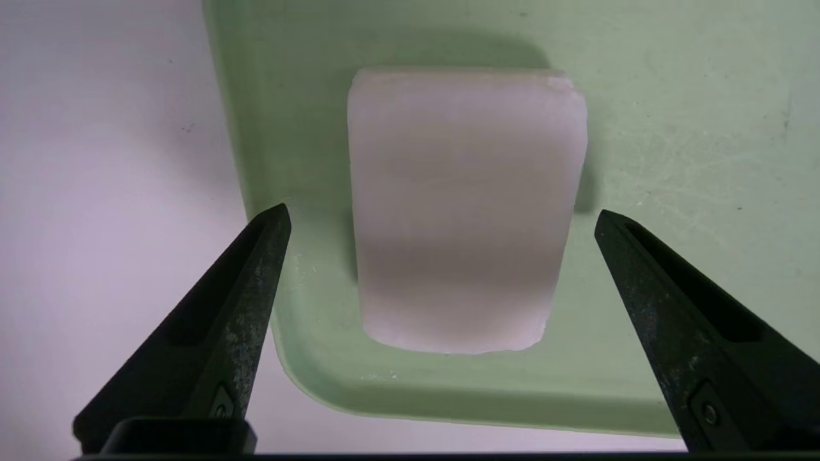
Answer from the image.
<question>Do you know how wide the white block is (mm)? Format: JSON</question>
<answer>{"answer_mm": 59}</answer>
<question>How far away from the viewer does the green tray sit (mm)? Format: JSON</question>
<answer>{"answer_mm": 120}</answer>
